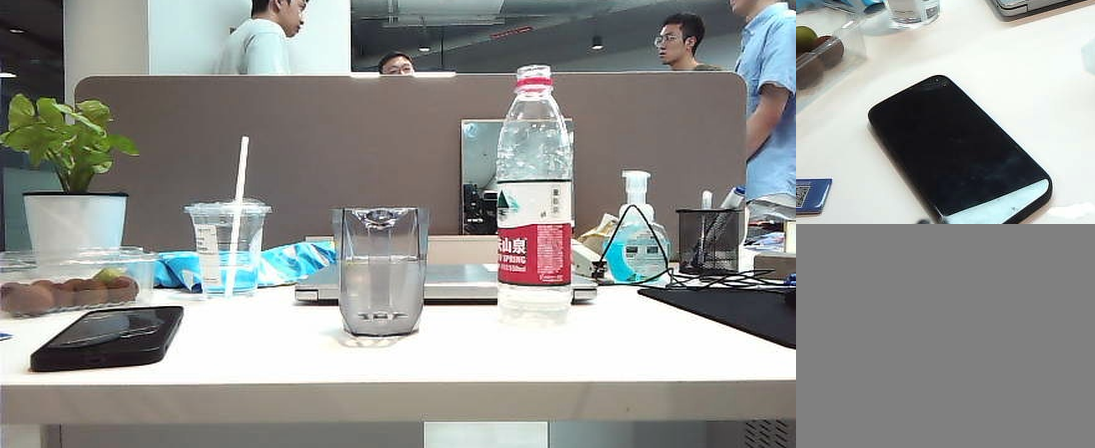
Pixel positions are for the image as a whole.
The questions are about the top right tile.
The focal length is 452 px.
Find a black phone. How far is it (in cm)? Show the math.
Location: (960, 156)
Edges: (916, 197), (993, 121)
Size in the image = √((993 − 916)² + (197 − 121)²) = 108 px
Physical size ≈ 8.4 cm
Depth = focal length × physical size / size in the image = 452 × 8.4 / 108 = 35.2 cm
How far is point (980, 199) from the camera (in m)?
0.314
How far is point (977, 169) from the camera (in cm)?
33.3
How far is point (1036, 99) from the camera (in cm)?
39.6
